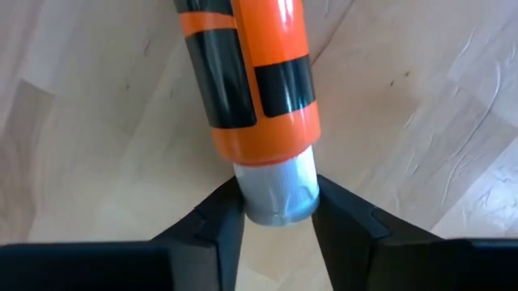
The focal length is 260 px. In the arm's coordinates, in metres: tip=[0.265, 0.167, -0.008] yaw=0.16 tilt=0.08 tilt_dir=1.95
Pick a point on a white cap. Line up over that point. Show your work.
White cap: at (279, 185)
Spot straight below the gripper: (283, 187)
Offset right in the image ≈ -0.003 m
Offset up in the image ≈ 0.014 m
Image right, in the arm's axes = (cos(yaw), sin(yaw)) = (cos(0.16), sin(0.16)) = (0.987, 0.159)
Image up, in the arm's axes = (-sin(yaw), cos(yaw)) = (-0.159, 0.987)
Move = offset right × image right + offset up × image up = -0.003 × (0.987, 0.159) + 0.014 × (-0.159, 0.987) = (-0.005, 0.013) m
Goal = tip + move = (0.265, 0.167) + (-0.005, 0.013) = (0.260, 0.180) m
Distance to move = √((-0.005)² + 0.013²) = 0.014 m
Lined up before the move (within 0.02 m)? 0.014 < 0.02, so yes
